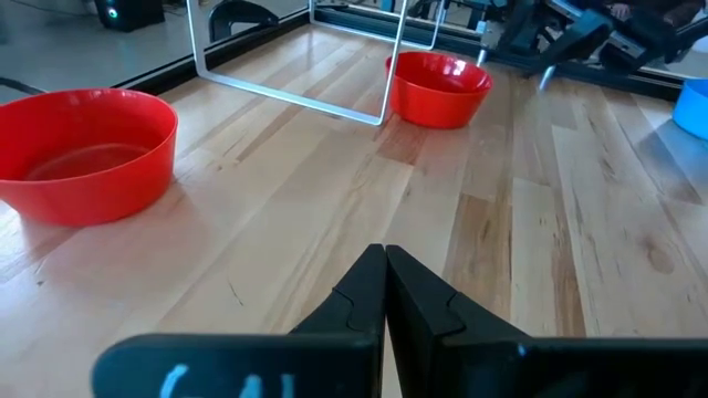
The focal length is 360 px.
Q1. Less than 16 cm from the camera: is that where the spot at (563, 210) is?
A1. no

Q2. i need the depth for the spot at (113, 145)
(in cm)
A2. 27.4 cm

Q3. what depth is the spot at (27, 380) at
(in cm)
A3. 15.2 cm

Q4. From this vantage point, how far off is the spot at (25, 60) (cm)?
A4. 209.4 cm

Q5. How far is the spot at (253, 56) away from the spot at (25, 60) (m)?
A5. 2.521 m

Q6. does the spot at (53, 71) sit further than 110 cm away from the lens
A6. yes

